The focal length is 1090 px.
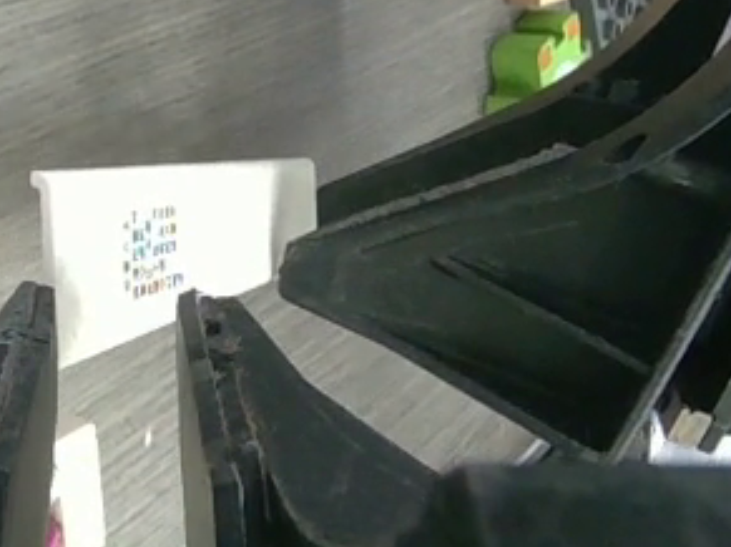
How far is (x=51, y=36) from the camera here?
21.8cm

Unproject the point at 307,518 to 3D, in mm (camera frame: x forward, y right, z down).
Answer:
(73, -4, 16)

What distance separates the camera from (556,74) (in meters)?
0.404

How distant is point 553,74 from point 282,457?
0.333 m

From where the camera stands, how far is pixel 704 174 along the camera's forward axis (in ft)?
0.737

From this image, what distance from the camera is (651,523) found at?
0.123 feet

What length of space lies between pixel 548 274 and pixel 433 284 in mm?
24

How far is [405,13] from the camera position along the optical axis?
13.52 inches

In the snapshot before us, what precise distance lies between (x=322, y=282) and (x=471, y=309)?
0.032 m

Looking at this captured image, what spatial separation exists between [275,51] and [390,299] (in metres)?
0.081

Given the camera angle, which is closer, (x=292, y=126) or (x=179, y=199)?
(x=179, y=199)

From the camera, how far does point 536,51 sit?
0.393 meters

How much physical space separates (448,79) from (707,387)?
0.165 m

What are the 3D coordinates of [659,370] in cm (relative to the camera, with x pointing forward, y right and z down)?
(23.0, 5.6, 1.8)

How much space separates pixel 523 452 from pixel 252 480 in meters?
0.418

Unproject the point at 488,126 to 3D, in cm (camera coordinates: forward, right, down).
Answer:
(27.8, 2.9, -3.7)

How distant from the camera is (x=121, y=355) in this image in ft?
0.847

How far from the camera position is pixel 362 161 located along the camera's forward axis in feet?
1.105

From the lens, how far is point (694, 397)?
0.800ft
